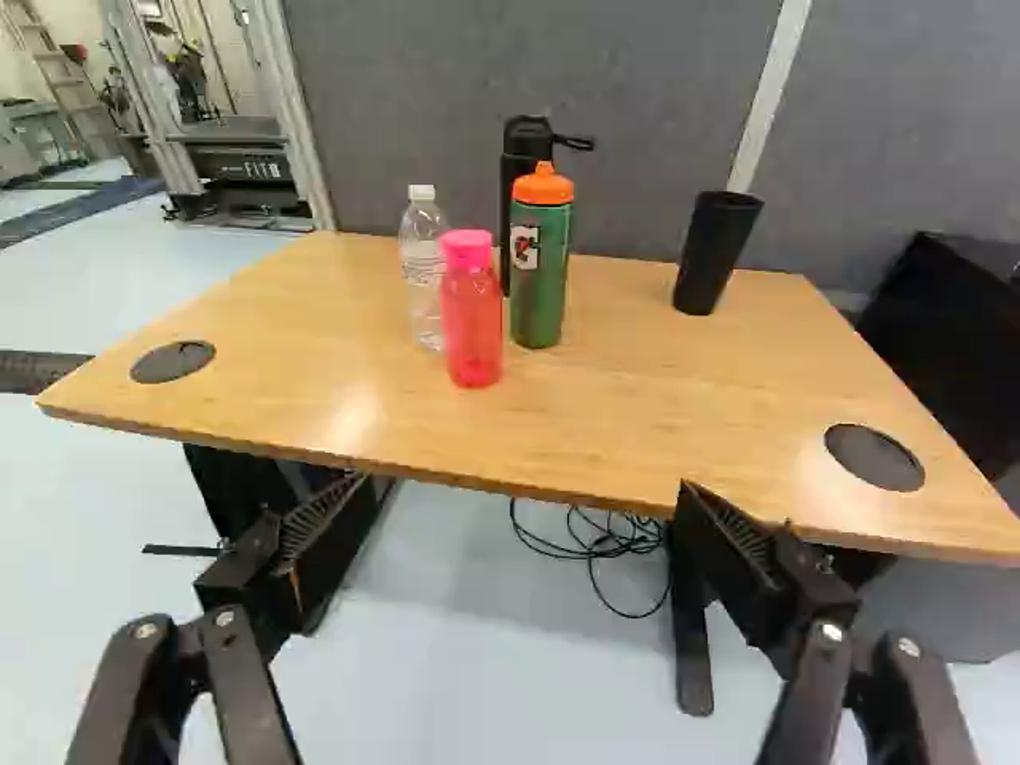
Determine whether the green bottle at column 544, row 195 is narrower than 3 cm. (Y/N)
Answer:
N.
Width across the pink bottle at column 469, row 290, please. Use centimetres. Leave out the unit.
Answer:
6.2
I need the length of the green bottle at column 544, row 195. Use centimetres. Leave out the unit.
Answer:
21.5
